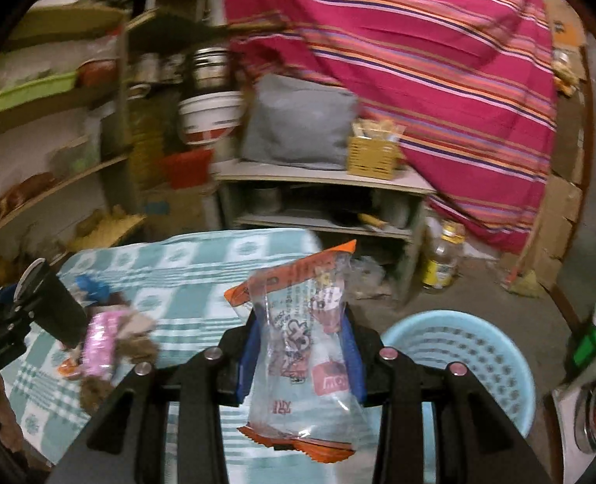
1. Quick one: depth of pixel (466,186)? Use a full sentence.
The z-distance from the camera to pixel (466,186) is 94.8 centimetres.
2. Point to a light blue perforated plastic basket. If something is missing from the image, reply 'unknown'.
(473,364)
